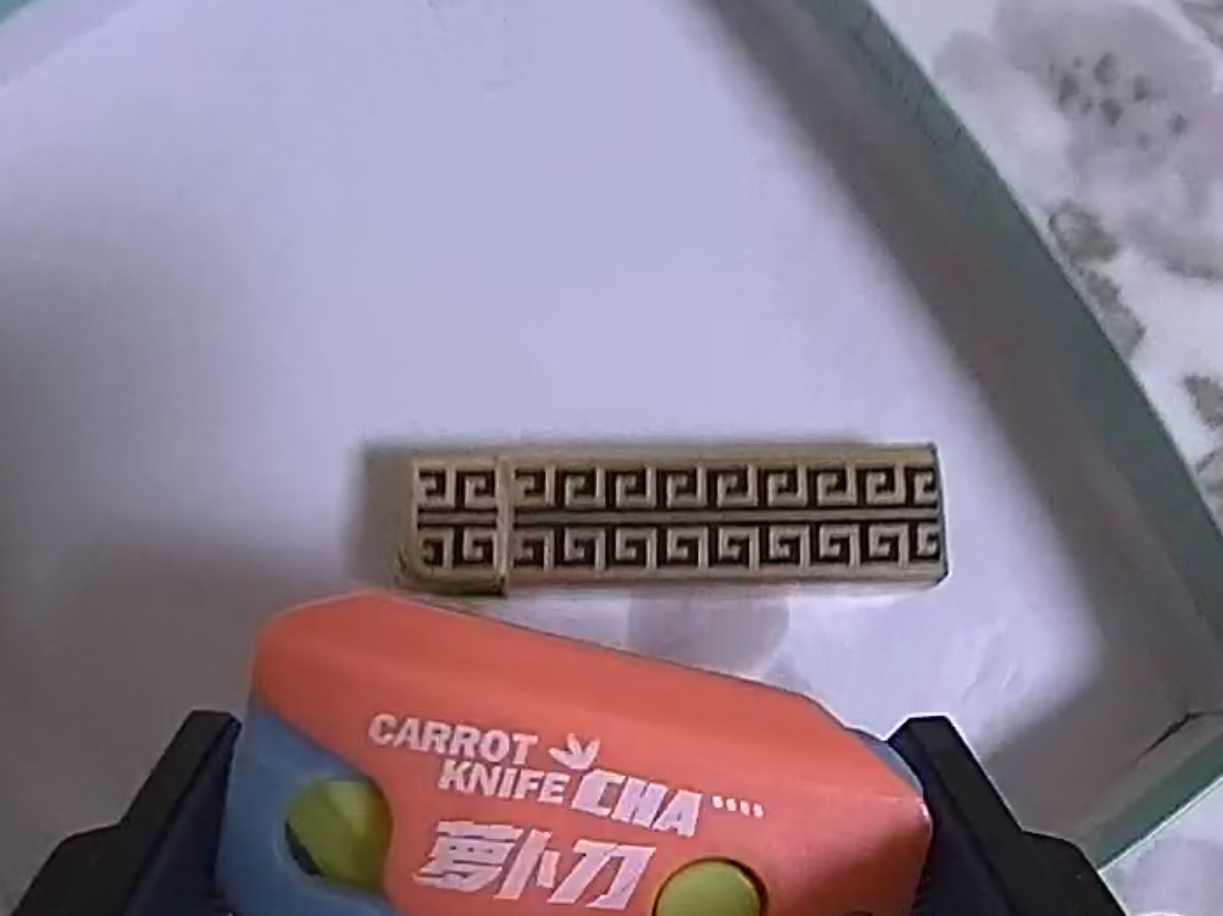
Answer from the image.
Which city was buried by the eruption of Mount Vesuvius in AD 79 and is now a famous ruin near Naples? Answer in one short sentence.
The city was Pompeii.
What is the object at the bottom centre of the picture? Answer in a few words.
An orange and blue carrot knife toy
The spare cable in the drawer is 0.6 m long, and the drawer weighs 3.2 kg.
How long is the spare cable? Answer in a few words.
0.6 m
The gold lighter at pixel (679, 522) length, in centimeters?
It measures roughly 8.1 cm.
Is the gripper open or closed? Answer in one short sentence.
The gripper's jaws are apart, with something between them.
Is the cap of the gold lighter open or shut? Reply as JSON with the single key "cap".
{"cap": "shut"}
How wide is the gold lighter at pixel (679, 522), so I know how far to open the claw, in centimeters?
2.1 cm, roughly.
